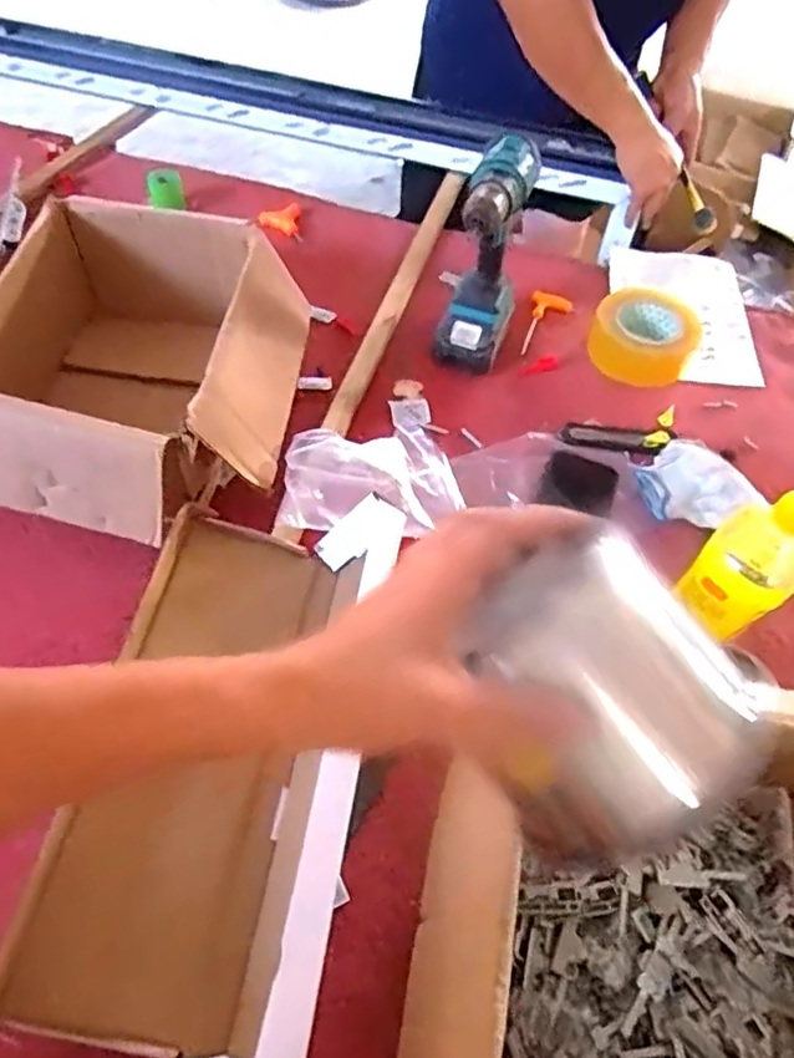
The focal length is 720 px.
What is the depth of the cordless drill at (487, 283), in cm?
80.1
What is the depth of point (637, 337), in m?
0.88
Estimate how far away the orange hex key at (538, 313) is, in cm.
93.4
